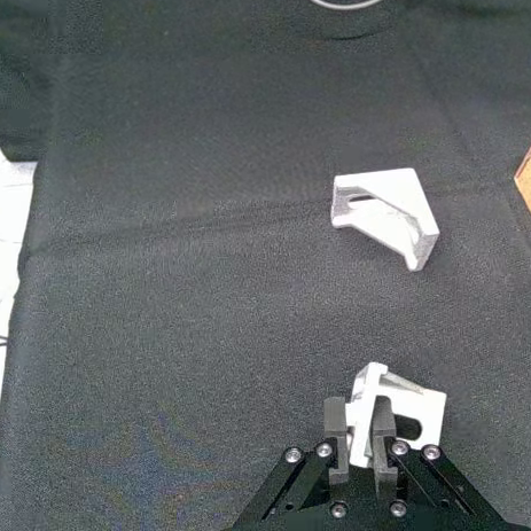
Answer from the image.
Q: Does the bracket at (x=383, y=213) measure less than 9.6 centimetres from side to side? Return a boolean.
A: true
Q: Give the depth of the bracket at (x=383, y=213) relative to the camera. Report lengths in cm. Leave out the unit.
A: 23.1
